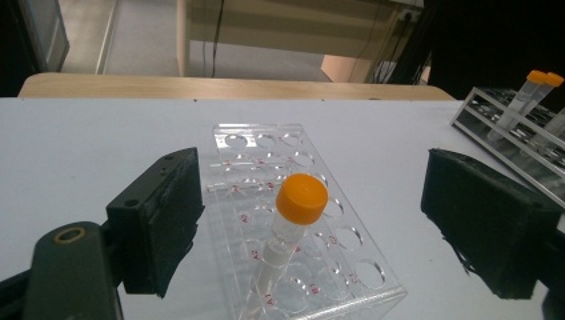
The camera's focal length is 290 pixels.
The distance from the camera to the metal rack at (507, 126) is 0.43 metres.
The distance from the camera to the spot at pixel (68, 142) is 0.28 metres.
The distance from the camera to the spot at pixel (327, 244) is 0.17 metres.
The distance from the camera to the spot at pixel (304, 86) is 0.54 metres.
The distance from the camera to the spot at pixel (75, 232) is 0.06 metres.
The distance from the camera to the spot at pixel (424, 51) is 1.44 metres.
